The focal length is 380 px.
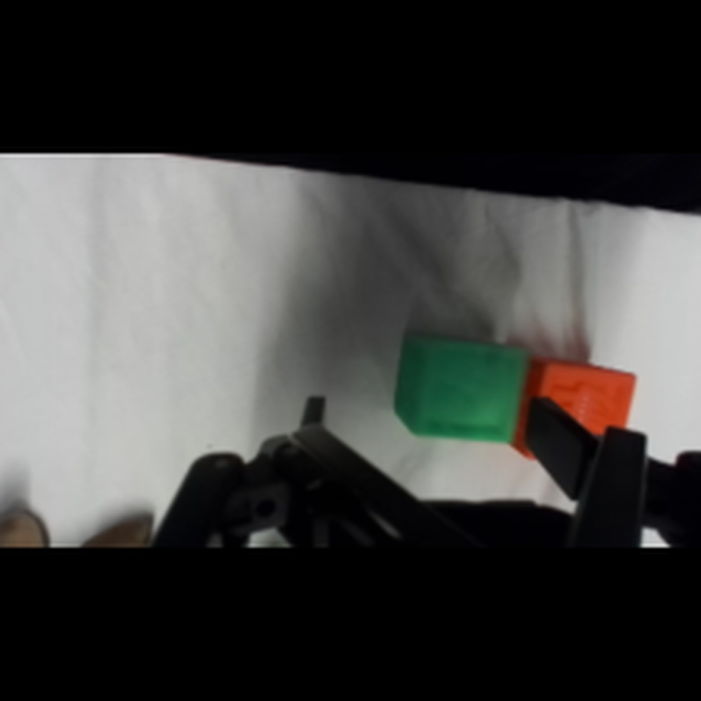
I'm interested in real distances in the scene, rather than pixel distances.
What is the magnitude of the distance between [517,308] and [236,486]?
22.0 centimetres

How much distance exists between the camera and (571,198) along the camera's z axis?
250 millimetres

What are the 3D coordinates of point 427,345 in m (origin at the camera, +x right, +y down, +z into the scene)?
(0.043, -0.005, 0.218)

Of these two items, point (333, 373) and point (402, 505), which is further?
point (333, 373)

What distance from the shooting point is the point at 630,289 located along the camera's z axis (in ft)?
0.849

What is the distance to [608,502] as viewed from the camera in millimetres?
78

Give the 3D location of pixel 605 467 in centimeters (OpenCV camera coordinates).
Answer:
(6.0, 2.7, 8.9)

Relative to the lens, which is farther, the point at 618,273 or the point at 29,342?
the point at 618,273

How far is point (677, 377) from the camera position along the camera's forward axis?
268 mm

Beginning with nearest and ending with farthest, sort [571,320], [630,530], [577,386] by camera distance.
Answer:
[630,530] < [577,386] < [571,320]

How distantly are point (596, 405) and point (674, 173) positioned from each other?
17.2 cm

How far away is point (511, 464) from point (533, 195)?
0.183m

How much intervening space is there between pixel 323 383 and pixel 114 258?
0.491 ft

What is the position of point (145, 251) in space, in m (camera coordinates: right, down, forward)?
(-0.126, -0.063, 0.232)

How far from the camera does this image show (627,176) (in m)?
0.250

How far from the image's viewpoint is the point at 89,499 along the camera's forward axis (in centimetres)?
24.6

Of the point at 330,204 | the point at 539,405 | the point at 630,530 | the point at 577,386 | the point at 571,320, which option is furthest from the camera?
the point at 571,320

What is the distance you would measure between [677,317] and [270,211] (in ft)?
0.938

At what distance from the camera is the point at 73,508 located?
0.246m

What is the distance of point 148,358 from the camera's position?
0.783 feet

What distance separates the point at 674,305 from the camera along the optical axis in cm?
26.2

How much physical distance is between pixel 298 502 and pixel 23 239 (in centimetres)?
24.6

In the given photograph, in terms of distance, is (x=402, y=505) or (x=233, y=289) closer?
(x=402, y=505)
